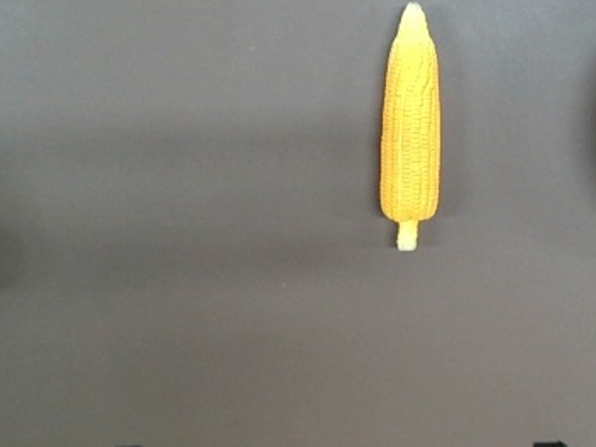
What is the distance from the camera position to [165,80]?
59.2 centimetres

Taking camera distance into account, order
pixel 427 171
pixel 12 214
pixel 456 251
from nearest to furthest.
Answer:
pixel 427 171 < pixel 456 251 < pixel 12 214

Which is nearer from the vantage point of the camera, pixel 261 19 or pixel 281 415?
pixel 261 19

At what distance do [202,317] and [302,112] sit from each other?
0.22m

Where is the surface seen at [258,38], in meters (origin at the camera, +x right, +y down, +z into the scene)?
(-0.033, -0.160, 0.571)

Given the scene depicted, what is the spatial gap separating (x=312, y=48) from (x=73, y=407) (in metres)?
0.43

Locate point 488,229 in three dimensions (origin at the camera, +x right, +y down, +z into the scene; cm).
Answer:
(17.3, 0.5, 58.1)

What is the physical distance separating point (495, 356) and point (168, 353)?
0.32 metres

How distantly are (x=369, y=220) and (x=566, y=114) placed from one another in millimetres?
198

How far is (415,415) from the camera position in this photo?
63.7cm

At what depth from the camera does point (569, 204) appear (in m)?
0.56

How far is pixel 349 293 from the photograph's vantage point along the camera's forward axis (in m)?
0.62

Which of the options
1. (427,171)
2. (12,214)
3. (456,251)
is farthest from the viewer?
(12,214)

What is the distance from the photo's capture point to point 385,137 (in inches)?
21.79

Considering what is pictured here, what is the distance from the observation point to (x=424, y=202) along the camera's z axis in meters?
0.55

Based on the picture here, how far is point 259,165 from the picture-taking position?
1.965 ft

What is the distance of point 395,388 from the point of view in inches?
24.92

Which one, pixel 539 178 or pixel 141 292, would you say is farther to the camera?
pixel 141 292

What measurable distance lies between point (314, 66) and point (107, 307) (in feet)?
0.99

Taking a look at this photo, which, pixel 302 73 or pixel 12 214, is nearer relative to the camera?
pixel 302 73

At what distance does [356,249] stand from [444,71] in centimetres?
17.8

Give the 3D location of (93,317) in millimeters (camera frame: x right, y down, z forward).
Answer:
(-193, 90, 660)

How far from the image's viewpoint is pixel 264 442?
0.67m
